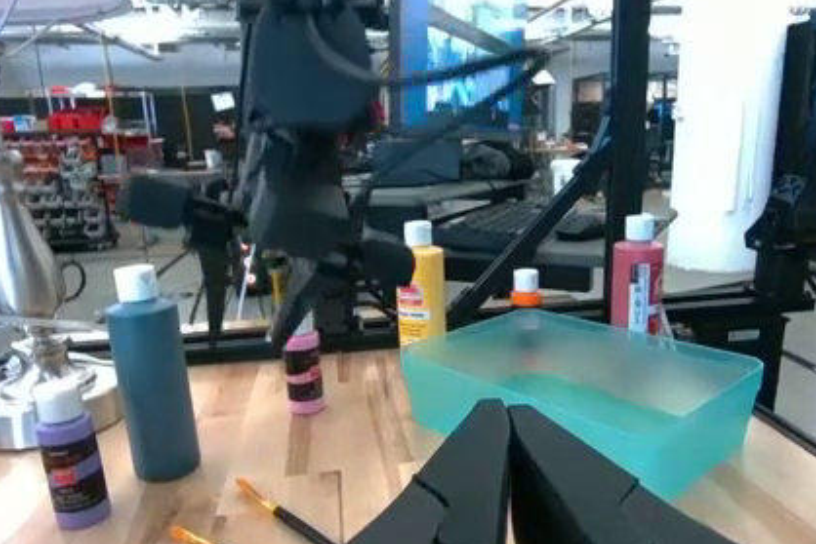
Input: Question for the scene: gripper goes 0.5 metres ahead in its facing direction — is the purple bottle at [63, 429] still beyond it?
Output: No.
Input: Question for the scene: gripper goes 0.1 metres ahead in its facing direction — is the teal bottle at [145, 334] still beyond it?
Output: Yes.
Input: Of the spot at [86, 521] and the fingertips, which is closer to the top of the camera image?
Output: The fingertips.
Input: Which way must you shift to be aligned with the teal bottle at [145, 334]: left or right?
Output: Left.
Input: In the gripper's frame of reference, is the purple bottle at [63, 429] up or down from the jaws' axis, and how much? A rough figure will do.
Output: Down 0.16 metres.
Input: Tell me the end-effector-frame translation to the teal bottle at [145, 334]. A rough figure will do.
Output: Left 0.23 metres; down 0.11 metres; forward 0.33 metres.
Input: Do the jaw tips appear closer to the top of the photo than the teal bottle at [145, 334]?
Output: No.
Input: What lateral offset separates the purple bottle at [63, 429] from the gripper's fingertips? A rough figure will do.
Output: Left 0.27 metres.
